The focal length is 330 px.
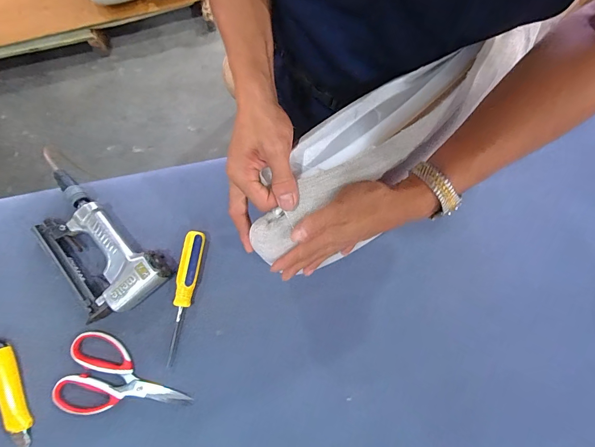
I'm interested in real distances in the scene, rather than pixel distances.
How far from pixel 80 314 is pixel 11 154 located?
1.25m

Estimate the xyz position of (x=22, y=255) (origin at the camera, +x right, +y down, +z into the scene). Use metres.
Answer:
(-0.436, 0.051, 0.525)

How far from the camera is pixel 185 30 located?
1.46 metres

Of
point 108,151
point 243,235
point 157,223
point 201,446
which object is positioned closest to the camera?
point 243,235

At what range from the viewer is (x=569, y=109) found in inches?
10.83

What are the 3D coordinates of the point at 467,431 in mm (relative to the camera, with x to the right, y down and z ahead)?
(248, 303, 482)

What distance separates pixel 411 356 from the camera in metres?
0.51

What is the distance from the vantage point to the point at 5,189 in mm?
1309

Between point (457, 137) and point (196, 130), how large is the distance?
1.28 m

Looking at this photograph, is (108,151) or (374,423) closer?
(374,423)

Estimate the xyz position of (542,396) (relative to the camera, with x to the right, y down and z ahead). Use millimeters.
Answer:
(372, 262, 500)

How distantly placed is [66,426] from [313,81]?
59.0 cm

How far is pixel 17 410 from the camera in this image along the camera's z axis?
1.520ft

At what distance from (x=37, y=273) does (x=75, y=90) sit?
49.24 inches

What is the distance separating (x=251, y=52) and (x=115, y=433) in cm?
53.2

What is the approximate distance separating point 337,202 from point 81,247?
16.81 inches

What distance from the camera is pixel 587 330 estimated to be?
528 mm

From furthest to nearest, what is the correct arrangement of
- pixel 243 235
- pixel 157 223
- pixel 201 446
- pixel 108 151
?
pixel 108 151 → pixel 157 223 → pixel 201 446 → pixel 243 235

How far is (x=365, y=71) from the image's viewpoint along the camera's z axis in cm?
36.3

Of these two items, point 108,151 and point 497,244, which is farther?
point 108,151

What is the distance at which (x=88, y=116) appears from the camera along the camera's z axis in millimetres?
1425

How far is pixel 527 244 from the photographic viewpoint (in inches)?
21.52

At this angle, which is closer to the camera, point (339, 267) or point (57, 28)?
point (339, 267)
